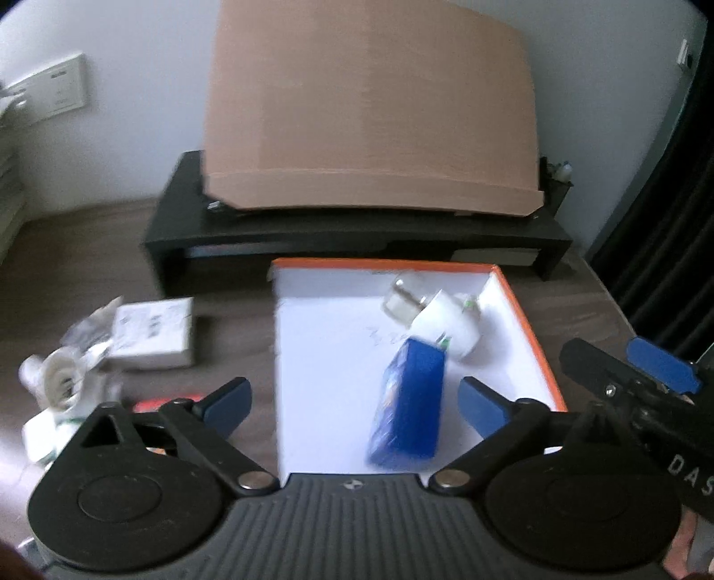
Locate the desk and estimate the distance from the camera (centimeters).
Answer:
(223,295), 32.2 centimeters

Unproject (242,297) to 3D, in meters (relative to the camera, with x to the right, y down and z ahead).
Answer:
(-0.115, -0.009, 0.323)

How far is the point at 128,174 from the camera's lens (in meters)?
0.387

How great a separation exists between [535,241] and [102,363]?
1.588 feet

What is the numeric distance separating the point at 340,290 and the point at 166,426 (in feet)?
0.853

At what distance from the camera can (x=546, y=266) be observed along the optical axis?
41.5 centimetres

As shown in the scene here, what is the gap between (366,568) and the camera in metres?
0.038

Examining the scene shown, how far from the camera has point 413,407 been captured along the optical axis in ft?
0.687

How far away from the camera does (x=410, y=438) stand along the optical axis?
0.198 m

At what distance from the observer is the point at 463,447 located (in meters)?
0.250

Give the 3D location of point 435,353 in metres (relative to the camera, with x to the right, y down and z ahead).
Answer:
(0.059, 0.035, 0.240)

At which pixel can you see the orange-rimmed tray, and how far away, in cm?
(527, 330), 28.8 cm

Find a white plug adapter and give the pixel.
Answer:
(451,326)

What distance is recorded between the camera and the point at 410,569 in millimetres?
38

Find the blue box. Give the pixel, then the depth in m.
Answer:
(408, 402), 0.211 m

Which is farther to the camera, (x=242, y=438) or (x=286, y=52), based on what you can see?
(x=286, y=52)

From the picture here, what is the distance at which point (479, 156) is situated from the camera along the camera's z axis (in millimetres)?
347

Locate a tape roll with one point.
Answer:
[60, 379]

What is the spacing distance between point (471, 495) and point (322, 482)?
1.22 inches

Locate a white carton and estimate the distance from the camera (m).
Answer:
(154, 333), 0.250 m

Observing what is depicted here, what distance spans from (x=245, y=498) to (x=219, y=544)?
1.3 centimetres

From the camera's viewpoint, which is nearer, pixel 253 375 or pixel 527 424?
pixel 527 424

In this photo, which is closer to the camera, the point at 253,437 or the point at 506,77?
the point at 253,437
